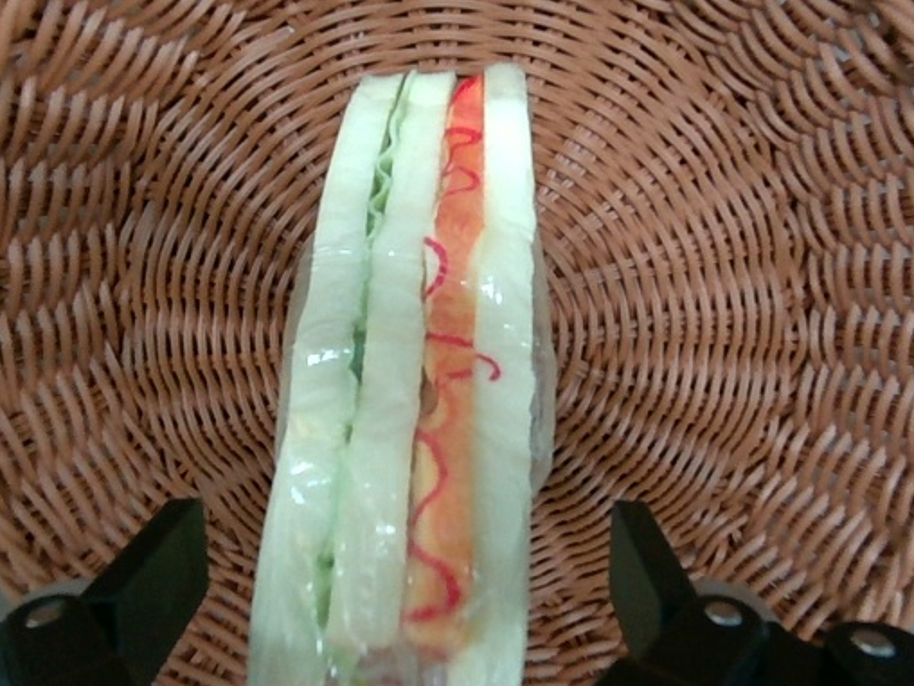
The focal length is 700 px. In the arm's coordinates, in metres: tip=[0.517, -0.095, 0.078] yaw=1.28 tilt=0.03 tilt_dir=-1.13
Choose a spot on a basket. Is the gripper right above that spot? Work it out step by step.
Basket: pixel (781, 198)
Spot straight below the gripper: (413, 513)
Gap right in the image ~ 0.109 m
Gap up in the image ~ 0.069 m
Image right, in the arm's axes = (cos(yaw), sin(yaw)) = (cos(1.28), sin(1.28)) = (0.287, 0.958)
Image up, in the arm's axes = (-sin(yaw), cos(yaw)) = (-0.958, 0.287)
Move = gap right * image right + gap up * image up = 0.109 * (0.287, 0.958) + 0.069 * (-0.958, 0.287) = (-0.035, 0.124) m
Goal = tip + move = (0.517, -0.095) + (-0.035, 0.124) = (0.482, 0.029) m
Length of the move = sqrt((-0.035)**2 + 0.124**2) = 0.129 m
Lined up (within 0.02 m)? 0.129 >= 0.02, so no
